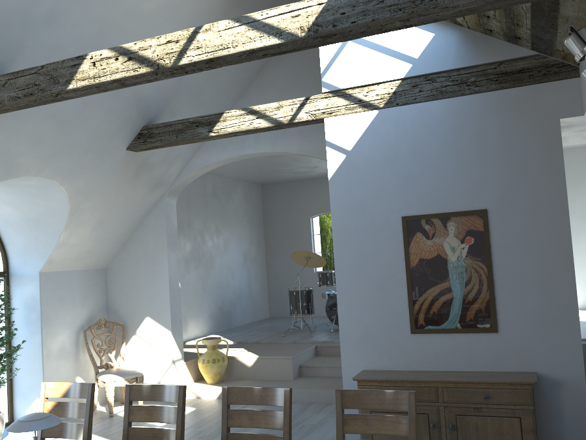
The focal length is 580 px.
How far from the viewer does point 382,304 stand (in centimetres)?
523

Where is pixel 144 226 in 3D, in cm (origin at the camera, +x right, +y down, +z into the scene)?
(-200, 9, 782)

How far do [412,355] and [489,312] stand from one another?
0.78 m

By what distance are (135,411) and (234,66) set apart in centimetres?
424

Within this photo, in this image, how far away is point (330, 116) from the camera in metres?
5.51

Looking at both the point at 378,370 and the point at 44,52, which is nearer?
the point at 44,52

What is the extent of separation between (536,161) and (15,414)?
6484 mm

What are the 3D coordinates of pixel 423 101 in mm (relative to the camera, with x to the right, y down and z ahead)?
(1170, -1067, 5173)

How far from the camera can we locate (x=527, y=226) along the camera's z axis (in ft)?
15.7

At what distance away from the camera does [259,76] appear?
7225mm

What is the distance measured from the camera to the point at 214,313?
34.8 feet

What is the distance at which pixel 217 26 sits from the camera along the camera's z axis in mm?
3723

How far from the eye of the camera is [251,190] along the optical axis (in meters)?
12.4

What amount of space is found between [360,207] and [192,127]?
203 cm

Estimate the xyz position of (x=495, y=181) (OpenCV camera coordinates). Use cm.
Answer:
(172, -32, 489)

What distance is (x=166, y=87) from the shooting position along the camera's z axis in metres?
6.15

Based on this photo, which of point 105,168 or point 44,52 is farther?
point 105,168

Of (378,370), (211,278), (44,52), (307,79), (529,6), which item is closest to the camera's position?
(529,6)

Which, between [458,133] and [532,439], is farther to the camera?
[458,133]

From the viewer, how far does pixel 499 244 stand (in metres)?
4.87

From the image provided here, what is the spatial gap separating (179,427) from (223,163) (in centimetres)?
441

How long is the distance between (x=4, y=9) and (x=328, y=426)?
4.80 metres

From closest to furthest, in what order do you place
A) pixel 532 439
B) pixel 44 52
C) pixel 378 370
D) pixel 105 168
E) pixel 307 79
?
pixel 532 439 → pixel 44 52 → pixel 378 370 → pixel 105 168 → pixel 307 79
